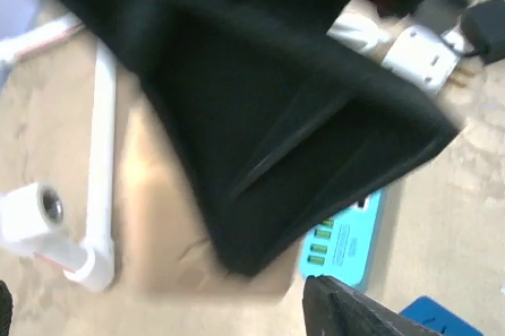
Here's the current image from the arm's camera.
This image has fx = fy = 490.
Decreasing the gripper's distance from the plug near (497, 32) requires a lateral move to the right.
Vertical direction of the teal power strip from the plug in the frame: down
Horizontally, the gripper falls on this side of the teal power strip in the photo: left
